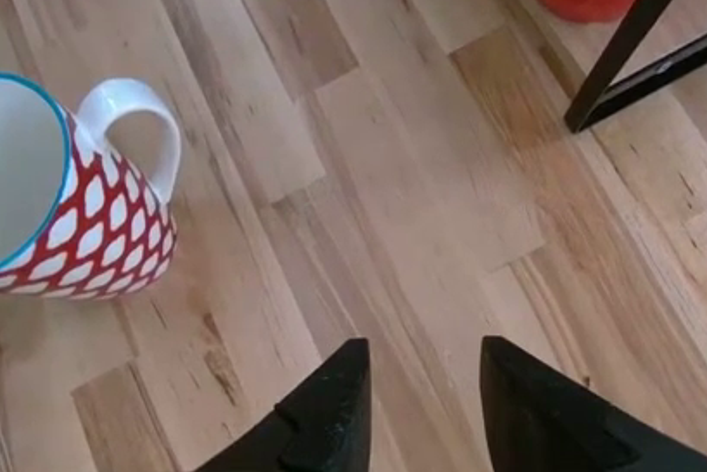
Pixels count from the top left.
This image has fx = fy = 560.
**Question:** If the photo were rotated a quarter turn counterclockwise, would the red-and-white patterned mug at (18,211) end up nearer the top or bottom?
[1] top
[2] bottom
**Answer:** [2]

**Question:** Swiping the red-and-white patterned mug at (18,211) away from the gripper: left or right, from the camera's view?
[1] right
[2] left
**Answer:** [2]

